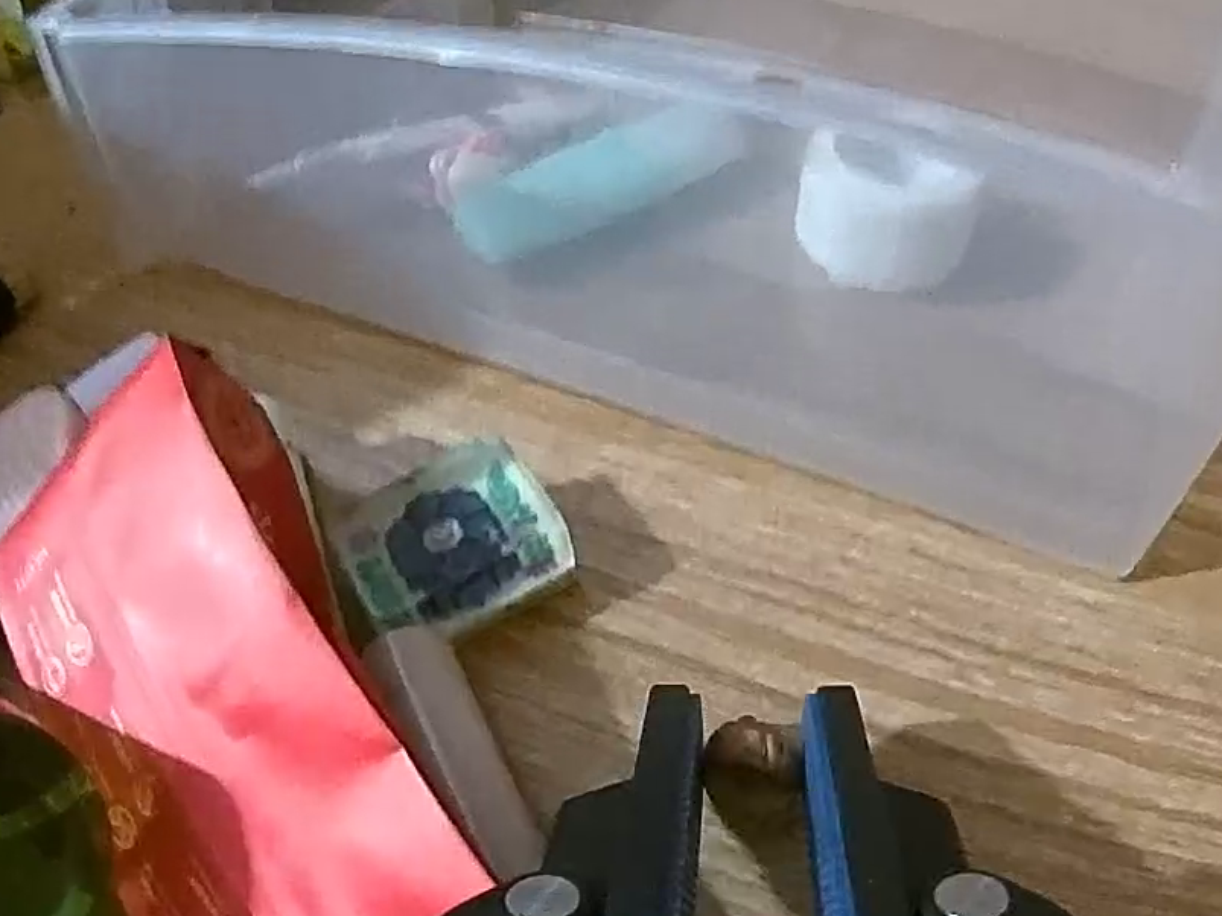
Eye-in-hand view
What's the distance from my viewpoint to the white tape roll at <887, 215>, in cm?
11.8 centimetres
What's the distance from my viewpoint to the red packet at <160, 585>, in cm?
11.4 centimetres
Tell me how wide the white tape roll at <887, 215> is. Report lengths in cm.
2.3 centimetres
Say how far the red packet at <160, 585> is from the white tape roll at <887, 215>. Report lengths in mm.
112 millimetres
